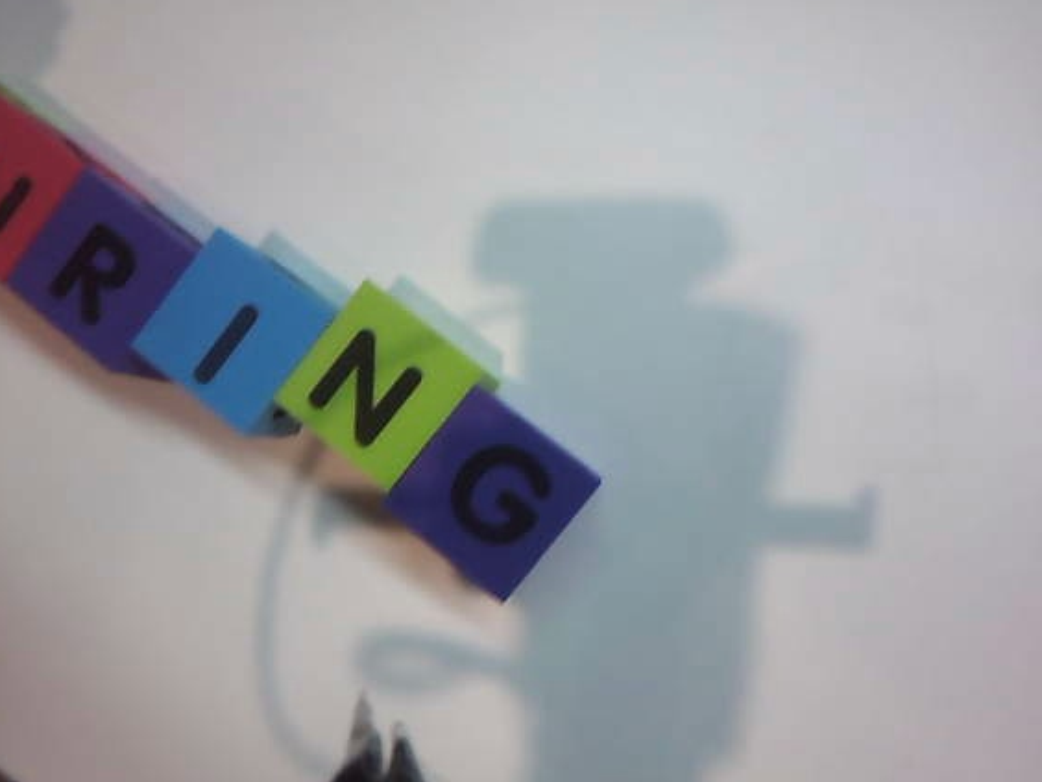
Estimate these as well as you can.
Q: What's the straight distance from the light blue block at (235, 326) over to the purple block at (494, 488)? Report lengths in centimeters.
A: 10.0 centimetres
Q: Does a 9 centimetres opening suffice to grasp the light blue block at (235, 326) across its width?
A: Yes
Q: i wonder if the purple block at (494, 488) is wider than 9 centimetres
A: No
